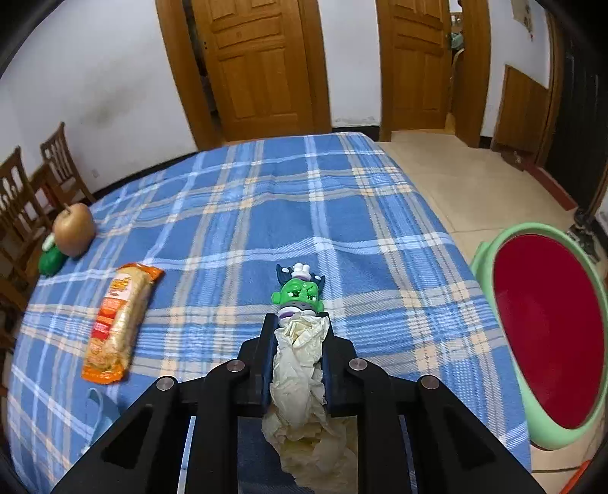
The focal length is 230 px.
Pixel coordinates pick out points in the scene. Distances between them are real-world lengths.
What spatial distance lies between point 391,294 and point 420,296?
1.9 cm

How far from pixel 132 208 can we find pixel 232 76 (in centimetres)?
173.3

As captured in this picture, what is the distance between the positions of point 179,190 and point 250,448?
26.6 centimetres

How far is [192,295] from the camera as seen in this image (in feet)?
0.49

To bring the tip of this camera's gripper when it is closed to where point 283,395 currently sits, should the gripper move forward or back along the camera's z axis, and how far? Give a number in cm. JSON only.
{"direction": "back", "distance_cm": 6.4}

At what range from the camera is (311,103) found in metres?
1.43

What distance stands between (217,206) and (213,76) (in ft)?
6.14

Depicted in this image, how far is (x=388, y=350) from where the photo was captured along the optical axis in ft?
0.36

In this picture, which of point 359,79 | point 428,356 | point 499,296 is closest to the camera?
point 428,356

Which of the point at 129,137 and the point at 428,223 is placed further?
the point at 129,137

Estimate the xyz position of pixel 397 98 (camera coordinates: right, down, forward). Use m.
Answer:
(0.782, -1.277, 1.424)

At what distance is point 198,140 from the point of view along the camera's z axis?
1.44 metres

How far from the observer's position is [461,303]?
4.67 inches

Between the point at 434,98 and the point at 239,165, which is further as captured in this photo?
the point at 434,98

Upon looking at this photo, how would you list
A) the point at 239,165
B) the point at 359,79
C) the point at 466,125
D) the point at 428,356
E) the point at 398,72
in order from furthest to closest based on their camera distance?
the point at 466,125, the point at 398,72, the point at 359,79, the point at 239,165, the point at 428,356

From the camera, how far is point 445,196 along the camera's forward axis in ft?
3.39

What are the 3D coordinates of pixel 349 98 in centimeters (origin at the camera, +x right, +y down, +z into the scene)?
(32.8, -105.2, 125.1)

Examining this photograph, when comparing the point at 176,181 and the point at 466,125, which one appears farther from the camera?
the point at 466,125

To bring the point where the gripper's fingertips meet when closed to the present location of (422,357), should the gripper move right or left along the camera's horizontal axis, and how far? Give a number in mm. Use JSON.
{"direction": "right", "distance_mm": 64}

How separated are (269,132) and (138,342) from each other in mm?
1892

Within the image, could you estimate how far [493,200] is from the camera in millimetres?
982

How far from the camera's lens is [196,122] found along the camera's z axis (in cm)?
133.8

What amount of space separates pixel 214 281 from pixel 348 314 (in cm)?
9.2

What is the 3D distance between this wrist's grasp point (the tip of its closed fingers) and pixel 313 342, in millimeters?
45

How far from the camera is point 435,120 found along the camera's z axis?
1.61m

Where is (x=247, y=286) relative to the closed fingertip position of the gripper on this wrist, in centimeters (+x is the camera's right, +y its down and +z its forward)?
(-3.4, -1.9, 1.9)

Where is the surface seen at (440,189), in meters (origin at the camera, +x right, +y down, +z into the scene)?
(0.772, -0.380, 1.071)
